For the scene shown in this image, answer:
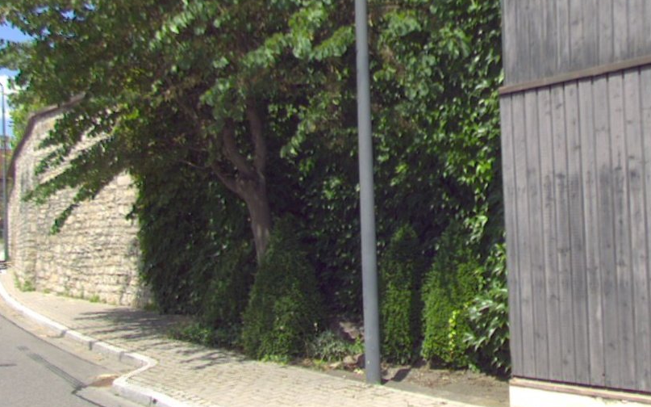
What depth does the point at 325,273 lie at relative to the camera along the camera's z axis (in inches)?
429

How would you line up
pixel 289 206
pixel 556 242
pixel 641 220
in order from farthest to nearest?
pixel 289 206, pixel 556 242, pixel 641 220

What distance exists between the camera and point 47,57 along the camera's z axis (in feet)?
34.2

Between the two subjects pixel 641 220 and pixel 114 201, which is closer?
pixel 641 220

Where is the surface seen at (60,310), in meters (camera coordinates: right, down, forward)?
(-4.81, 1.91, 15.19)

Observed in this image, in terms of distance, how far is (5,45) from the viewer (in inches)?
423

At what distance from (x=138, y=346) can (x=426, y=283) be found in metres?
3.88

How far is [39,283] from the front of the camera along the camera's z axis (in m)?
18.7

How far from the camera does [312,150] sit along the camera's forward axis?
11227 millimetres

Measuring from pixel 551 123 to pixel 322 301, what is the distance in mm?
4005

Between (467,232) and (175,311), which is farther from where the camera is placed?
(175,311)

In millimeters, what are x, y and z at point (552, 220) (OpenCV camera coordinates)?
(1707, 124, 5893)

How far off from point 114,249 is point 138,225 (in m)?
0.98

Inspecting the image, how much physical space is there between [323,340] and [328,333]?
0.32 ft

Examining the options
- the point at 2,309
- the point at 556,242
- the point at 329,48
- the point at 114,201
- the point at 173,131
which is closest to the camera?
the point at 556,242

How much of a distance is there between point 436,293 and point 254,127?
4056 millimetres

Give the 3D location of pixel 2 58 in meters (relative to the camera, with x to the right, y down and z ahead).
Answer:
(-4.28, -1.88, 11.29)

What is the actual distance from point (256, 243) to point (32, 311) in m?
6.62

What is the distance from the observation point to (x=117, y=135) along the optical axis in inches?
511

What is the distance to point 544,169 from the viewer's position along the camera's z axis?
597 centimetres

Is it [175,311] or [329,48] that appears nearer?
[329,48]

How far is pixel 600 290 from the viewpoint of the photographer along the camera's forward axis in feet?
18.3

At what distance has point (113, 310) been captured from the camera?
14745 mm
